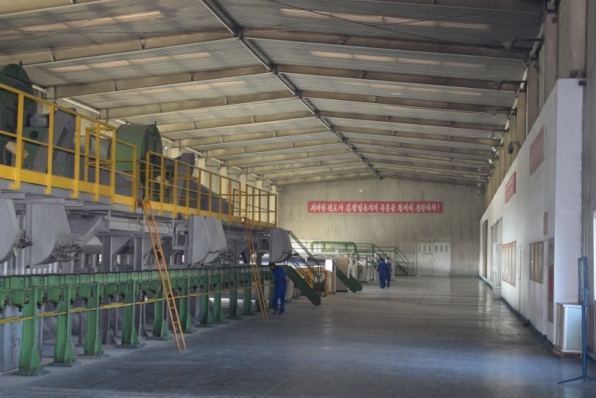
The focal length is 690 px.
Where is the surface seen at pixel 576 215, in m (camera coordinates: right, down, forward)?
(5.36, 0.32, 13.43)

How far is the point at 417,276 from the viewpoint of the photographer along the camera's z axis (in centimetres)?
5312

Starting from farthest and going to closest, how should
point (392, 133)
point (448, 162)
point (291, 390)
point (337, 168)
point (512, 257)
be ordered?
point (337, 168)
point (448, 162)
point (392, 133)
point (512, 257)
point (291, 390)

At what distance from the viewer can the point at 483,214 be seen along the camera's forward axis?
49531mm

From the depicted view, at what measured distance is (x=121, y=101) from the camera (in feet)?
94.1

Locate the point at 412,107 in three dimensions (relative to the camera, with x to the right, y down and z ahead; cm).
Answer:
(466, -374, 2846)

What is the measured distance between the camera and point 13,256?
32.2ft

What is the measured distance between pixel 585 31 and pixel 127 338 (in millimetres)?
10764

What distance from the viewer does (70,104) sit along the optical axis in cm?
2748

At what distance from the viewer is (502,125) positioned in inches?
1214

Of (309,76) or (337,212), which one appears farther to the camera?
(337,212)

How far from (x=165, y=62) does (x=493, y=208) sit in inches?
797

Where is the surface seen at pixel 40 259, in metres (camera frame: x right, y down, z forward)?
(-3.81, 0.89, 10.20)

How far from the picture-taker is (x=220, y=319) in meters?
18.6

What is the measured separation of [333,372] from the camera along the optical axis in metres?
11.5

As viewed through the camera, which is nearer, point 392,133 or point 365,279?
point 392,133

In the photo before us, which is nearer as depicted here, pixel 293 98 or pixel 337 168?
pixel 293 98

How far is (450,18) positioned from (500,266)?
15.9m

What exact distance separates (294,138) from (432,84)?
1413 cm

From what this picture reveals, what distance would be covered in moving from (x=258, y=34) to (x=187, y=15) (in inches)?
98.1

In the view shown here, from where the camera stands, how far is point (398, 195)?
2137 inches

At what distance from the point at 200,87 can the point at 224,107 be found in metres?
2.91

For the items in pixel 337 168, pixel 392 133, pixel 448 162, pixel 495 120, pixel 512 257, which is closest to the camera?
pixel 512 257
